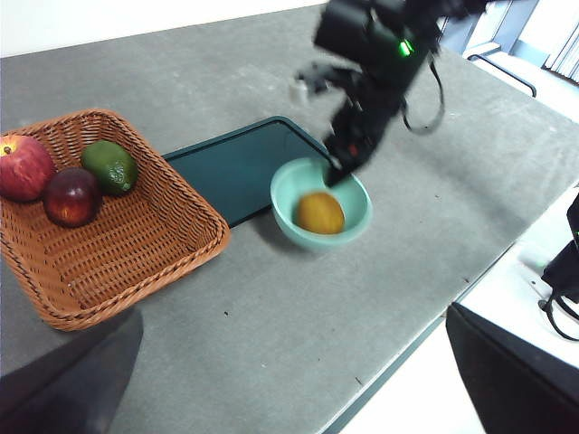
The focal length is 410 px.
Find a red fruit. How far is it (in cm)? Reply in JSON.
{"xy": [27, 166], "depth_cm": 45.7}
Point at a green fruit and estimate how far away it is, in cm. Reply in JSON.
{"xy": [105, 158], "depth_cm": 49.8}
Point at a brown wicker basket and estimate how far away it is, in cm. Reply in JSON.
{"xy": [81, 275], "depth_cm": 44.7}
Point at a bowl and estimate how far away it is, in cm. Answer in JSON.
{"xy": [298, 178], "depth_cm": 53.5}
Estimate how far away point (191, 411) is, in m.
0.38
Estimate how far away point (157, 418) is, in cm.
37.2
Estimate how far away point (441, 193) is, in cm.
66.7
